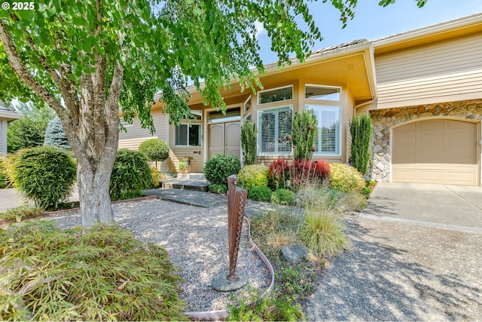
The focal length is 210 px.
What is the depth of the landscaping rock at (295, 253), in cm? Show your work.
Edge pixels: (280, 256), (308, 250)
Actual span: about 32.8 cm
Apparent span = sqrt((308 - 280)^2 + (256 - 250)^2) = 29 px
Distance from the camera = focal length * actual span / apparent span = 210 * 32.8 / 29 = 237.5 cm
